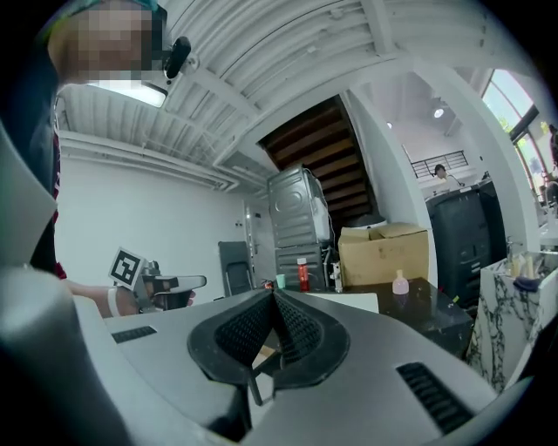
**Locate a red bottle and estimate the distance from the camera (metres). It may not be in the frame, in which case answer 'missing'.**
(302, 273), 0.84 m

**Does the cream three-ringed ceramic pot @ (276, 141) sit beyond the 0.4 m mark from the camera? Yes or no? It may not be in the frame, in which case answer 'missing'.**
missing

